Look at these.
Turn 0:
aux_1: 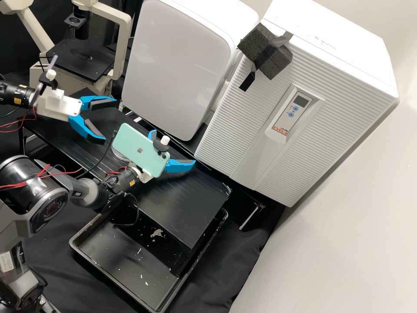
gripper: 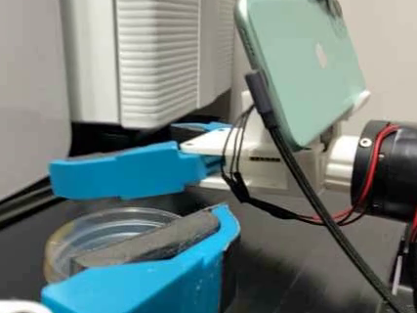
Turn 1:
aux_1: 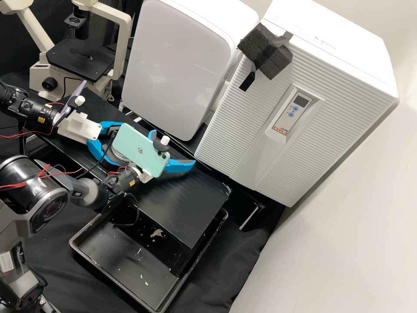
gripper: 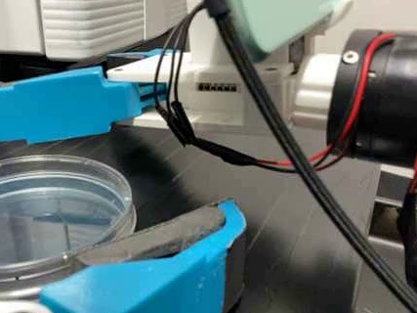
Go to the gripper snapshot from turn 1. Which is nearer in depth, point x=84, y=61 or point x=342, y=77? point x=342, y=77
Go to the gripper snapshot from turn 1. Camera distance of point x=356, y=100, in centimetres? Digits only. 17.8
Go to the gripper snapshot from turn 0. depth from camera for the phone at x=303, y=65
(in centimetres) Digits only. 23.1
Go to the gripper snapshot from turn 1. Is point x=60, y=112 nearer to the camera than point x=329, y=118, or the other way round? point x=329, y=118
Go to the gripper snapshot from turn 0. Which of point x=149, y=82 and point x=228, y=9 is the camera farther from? point x=228, y=9
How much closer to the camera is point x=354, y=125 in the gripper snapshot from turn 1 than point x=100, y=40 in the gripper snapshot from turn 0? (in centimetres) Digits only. 23.8
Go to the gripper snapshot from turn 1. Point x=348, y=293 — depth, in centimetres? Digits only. 18.2
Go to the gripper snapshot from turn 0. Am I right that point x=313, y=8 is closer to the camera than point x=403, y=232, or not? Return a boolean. true
